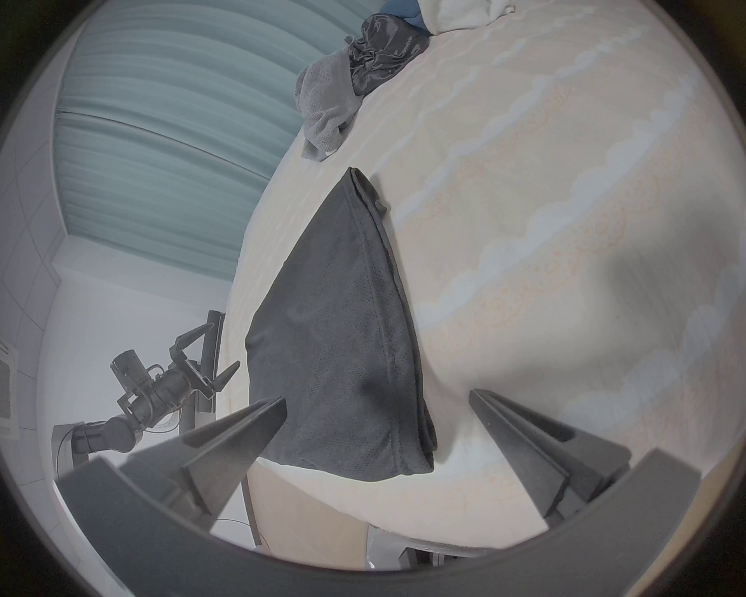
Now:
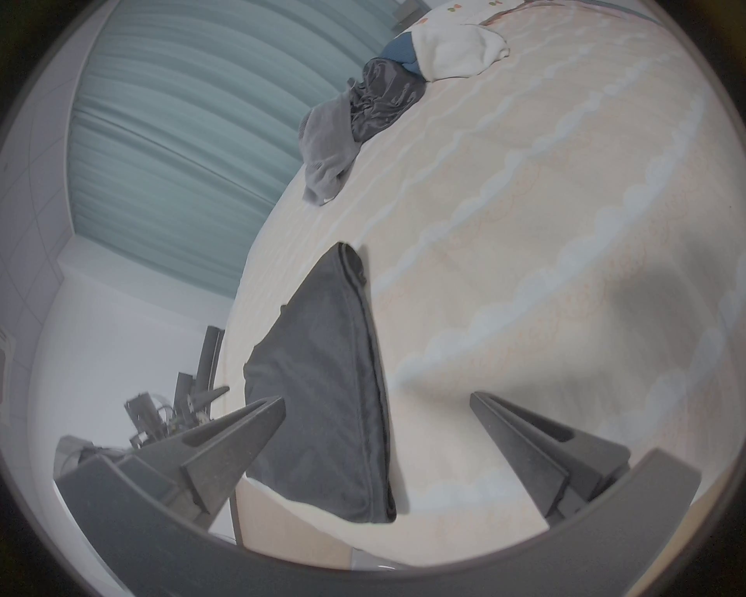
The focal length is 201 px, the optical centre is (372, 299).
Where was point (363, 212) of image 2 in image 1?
[374, 150]
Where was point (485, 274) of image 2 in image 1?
[533, 177]
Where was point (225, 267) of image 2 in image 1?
[222, 249]
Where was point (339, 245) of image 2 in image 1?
[351, 170]
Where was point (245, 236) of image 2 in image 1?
[241, 215]
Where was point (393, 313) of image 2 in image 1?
[425, 235]
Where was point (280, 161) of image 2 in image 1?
[273, 135]
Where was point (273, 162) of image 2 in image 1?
[266, 136]
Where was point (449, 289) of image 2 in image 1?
[493, 197]
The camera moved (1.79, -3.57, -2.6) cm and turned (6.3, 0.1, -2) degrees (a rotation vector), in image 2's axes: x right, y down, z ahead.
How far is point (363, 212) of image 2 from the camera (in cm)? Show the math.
Match in image 1: (374, 150)
Lens distortion: too large to triangulate
Depth by eye ~ 23.5 cm
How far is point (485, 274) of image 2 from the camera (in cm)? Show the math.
Match in image 1: (533, 177)
Lens distortion: too large to triangulate
Depth by eye ~ 10.7 cm
